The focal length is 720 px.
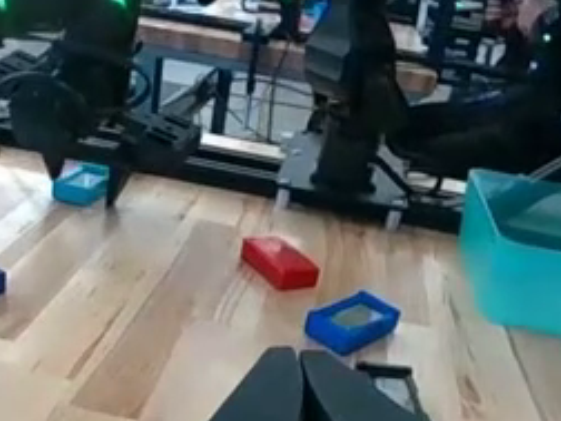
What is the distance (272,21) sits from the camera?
1777mm

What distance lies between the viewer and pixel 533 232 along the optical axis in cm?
69.4

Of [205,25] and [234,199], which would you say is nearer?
[234,199]

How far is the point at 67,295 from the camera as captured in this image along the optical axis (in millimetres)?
478

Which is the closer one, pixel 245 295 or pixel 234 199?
pixel 245 295

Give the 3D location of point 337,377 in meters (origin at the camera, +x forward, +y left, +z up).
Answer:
(0.094, -0.007, -0.022)

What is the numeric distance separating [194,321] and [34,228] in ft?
0.581

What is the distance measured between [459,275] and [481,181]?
0.109 m

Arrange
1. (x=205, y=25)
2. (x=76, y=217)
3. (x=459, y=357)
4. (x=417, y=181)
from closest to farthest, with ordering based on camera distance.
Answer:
1. (x=459, y=357)
2. (x=76, y=217)
3. (x=417, y=181)
4. (x=205, y=25)

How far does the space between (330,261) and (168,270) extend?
0.461 ft

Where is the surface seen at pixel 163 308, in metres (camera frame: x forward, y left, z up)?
(0.481, 0.080, -0.066)

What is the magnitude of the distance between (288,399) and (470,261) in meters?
0.552

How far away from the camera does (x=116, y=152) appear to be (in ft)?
2.003

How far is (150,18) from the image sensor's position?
1.771 meters

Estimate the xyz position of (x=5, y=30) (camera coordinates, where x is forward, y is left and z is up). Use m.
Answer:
(0.502, 0.193, 0.126)

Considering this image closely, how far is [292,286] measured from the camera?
21.29 inches

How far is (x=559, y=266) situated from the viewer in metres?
0.510

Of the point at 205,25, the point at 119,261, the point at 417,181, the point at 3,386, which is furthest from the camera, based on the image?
the point at 205,25

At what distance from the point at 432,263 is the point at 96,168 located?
0.304m

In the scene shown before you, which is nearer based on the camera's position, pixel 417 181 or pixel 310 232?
pixel 310 232

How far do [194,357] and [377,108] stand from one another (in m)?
0.339

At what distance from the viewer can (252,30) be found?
1720 millimetres

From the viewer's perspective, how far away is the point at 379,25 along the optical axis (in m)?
0.663
